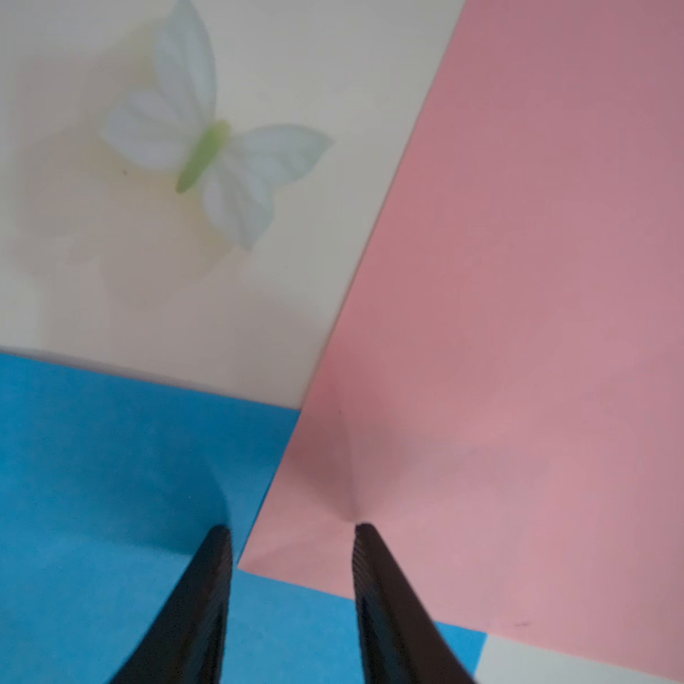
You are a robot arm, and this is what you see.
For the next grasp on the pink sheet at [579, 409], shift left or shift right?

right

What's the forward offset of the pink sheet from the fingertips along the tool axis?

0.027 m

